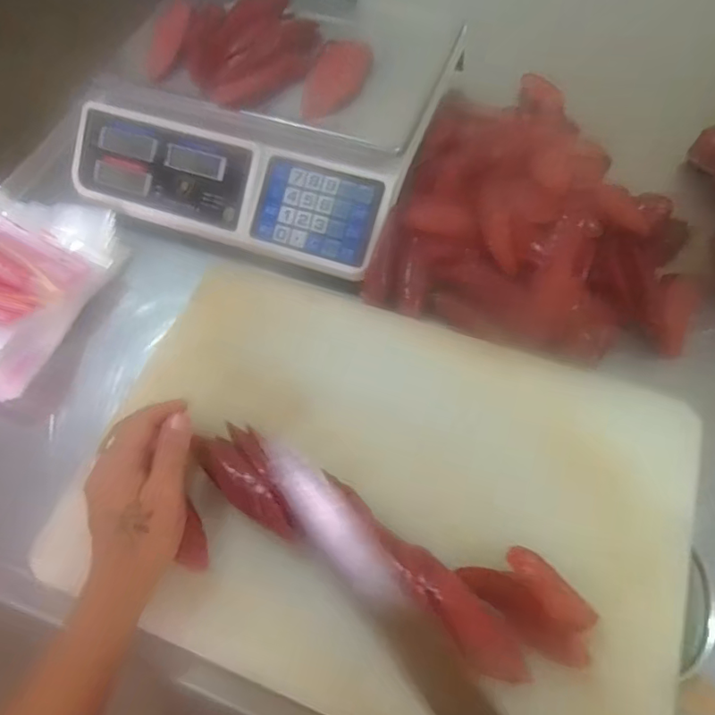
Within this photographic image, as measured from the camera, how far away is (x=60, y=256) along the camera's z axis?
50.3 cm

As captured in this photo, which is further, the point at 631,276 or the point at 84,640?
the point at 631,276

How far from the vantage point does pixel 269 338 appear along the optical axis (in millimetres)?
462

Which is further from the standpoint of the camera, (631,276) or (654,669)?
(631,276)

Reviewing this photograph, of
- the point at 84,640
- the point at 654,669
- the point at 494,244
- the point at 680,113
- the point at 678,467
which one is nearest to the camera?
the point at 84,640

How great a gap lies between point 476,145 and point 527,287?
163 millimetres

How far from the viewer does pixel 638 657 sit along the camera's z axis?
33.9 centimetres

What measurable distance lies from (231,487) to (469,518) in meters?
0.171

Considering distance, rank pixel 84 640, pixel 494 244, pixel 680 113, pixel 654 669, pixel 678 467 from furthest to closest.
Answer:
pixel 680 113 → pixel 494 244 → pixel 678 467 → pixel 654 669 → pixel 84 640

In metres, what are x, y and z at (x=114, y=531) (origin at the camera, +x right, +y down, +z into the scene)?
(-0.149, 0.107, 0.324)

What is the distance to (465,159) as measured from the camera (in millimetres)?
511

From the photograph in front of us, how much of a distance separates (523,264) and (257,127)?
277 mm

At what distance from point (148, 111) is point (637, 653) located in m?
0.613

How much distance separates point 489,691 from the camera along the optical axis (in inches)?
12.39

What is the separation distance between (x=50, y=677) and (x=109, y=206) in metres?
0.419

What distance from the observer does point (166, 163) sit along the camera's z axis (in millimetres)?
527

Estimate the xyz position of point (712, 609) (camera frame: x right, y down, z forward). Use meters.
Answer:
(0.243, 0.173, 0.361)

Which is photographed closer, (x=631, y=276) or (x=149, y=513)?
(x=149, y=513)

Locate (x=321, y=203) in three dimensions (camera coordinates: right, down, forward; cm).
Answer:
(-3.4, -14.5, 49.4)

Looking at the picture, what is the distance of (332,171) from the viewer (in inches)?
19.36

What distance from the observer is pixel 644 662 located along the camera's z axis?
1.109 ft

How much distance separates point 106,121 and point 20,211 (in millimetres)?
128

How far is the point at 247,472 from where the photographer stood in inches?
14.69
